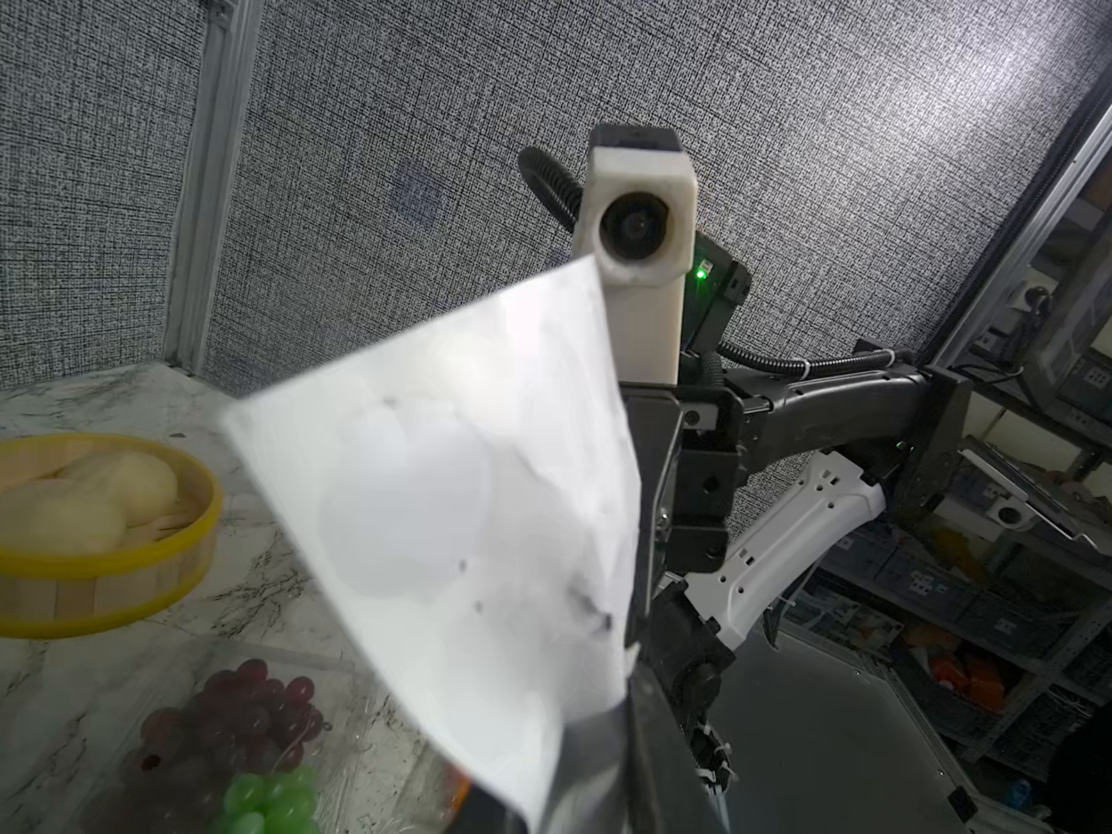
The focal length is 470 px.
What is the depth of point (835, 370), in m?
0.36
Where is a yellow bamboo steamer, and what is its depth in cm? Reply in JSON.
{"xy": [81, 603], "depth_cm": 32.4}
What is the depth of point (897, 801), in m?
0.57
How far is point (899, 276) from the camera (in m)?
0.64
